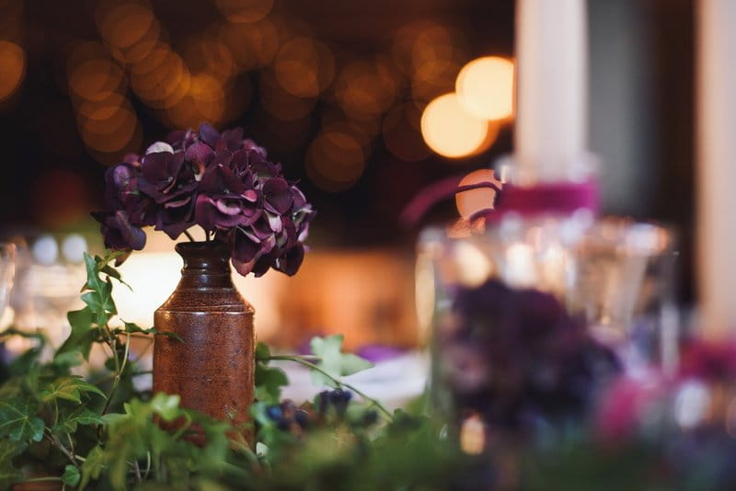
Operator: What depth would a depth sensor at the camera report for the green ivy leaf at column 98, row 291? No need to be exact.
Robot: 80 centimeters
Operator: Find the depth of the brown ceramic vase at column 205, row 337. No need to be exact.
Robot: 78 centimeters
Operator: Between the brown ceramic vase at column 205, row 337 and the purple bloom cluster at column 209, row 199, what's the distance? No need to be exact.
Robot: 9 centimeters
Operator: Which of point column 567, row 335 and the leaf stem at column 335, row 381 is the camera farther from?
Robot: the leaf stem at column 335, row 381
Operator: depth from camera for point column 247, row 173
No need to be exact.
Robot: 79 centimeters
